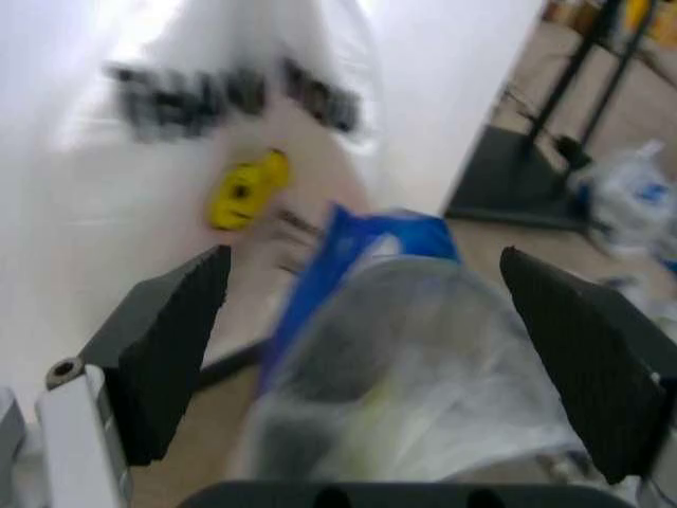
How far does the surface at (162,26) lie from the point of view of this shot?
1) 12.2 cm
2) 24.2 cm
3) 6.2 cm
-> 2)
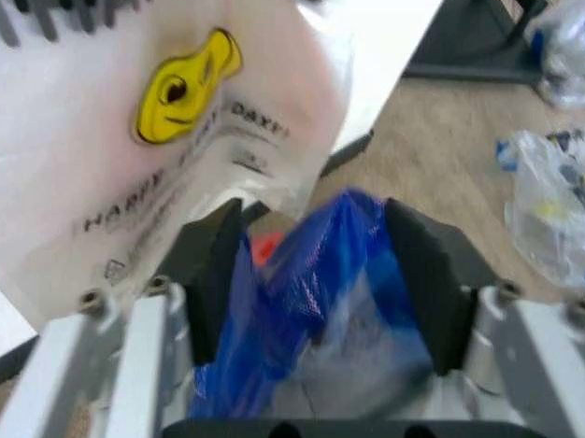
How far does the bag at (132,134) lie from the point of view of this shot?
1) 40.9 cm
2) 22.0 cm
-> 2)
